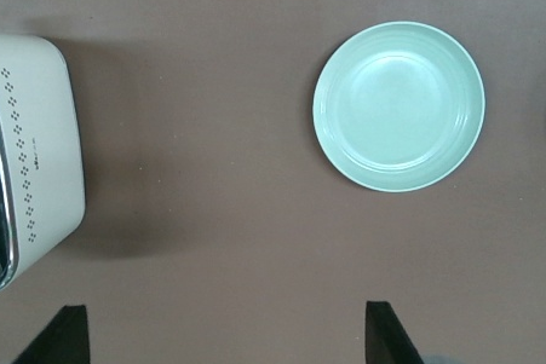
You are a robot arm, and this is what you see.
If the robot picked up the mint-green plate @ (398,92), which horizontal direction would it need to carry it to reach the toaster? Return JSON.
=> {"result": "left"}
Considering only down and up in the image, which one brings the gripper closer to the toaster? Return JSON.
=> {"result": "up"}
